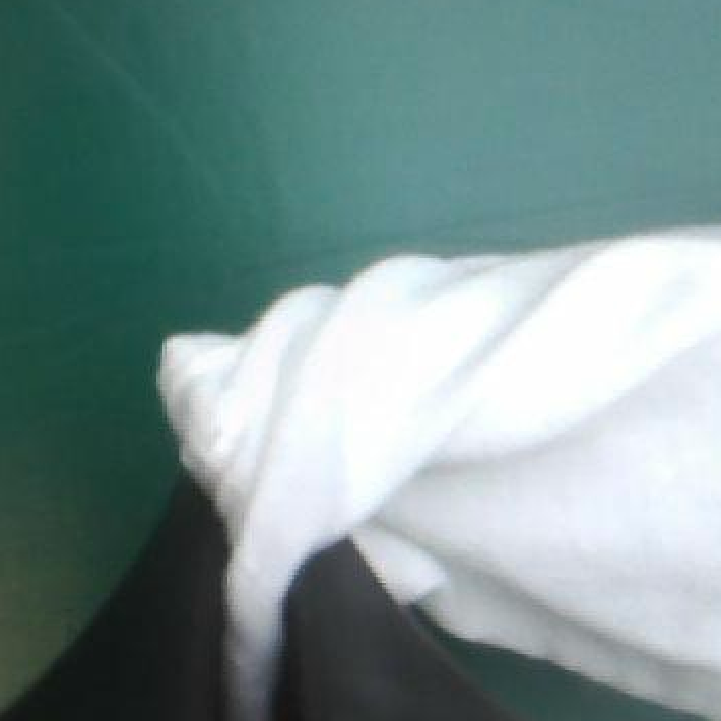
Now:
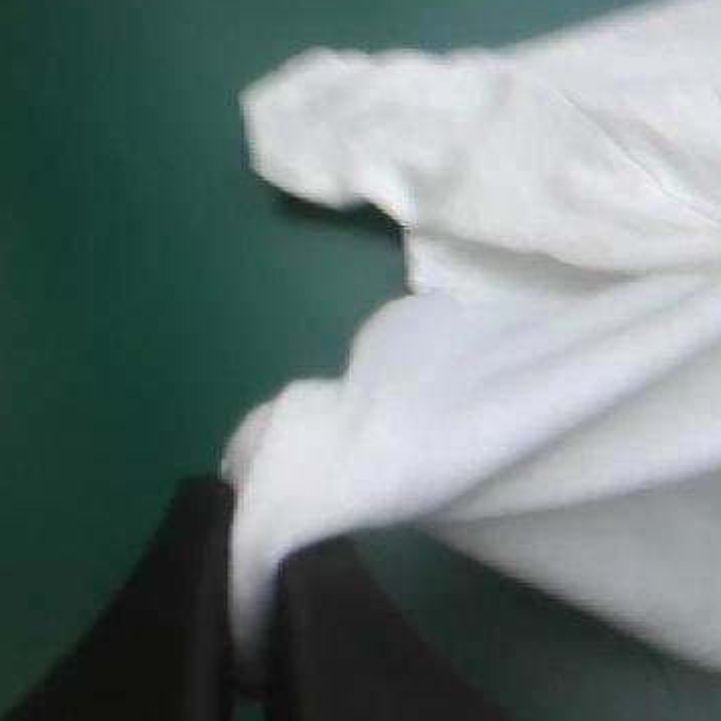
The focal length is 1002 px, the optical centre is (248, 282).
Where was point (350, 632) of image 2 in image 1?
on the gripper
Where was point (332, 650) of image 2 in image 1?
on the gripper
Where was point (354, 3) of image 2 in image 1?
out of view
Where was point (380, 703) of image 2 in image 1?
on the gripper
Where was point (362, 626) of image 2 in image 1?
on the gripper
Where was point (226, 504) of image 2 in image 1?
on the gripper
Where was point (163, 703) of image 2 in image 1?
on the gripper
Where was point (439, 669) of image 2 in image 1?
on the gripper
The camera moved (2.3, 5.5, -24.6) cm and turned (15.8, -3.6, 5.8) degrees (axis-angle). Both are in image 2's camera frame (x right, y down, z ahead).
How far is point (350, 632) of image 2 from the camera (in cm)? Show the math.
Same point in image 1: it moves with the camera, so can't triangulate
Estimated depth: about 8.2 cm
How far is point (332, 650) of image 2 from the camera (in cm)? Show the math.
Same point in image 1: it moves with the camera, so can't triangulate
Estimated depth: about 8.0 cm
